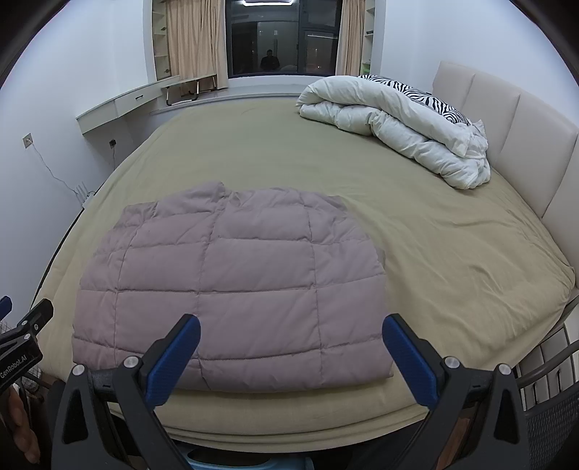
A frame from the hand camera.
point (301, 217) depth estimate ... 321 millimeters
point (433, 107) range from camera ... 643 millimeters
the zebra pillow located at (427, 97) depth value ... 674 millimeters
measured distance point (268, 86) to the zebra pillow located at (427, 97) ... 2291 millimeters
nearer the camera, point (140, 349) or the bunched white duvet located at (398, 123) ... point (140, 349)
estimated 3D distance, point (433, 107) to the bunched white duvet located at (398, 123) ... 189 millimeters
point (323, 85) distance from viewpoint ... 860 millimeters
